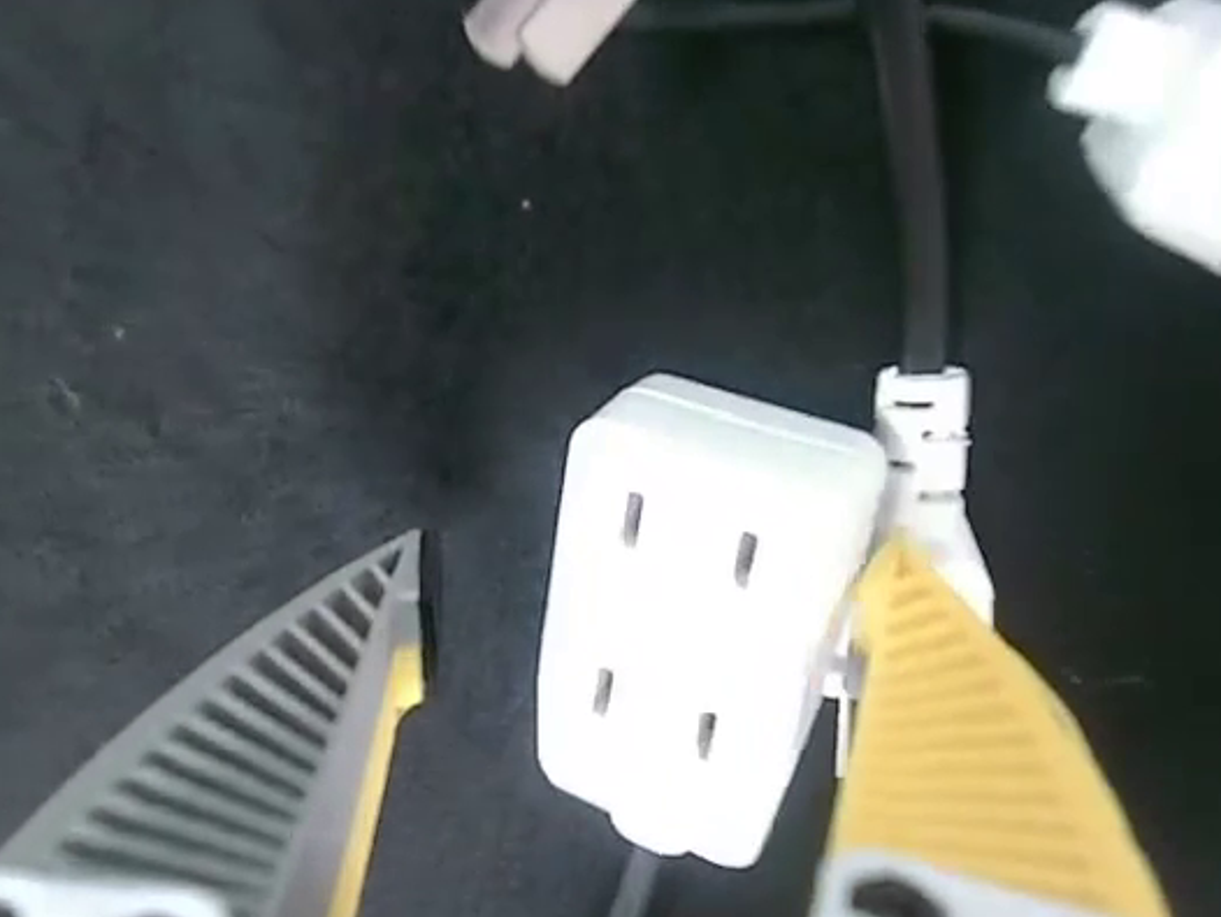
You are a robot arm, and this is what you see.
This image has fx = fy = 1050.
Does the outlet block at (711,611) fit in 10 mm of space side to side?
Nope.

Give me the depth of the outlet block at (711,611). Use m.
About 0.110 m from the camera.

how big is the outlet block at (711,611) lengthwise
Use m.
I'd guess 0.052 m.

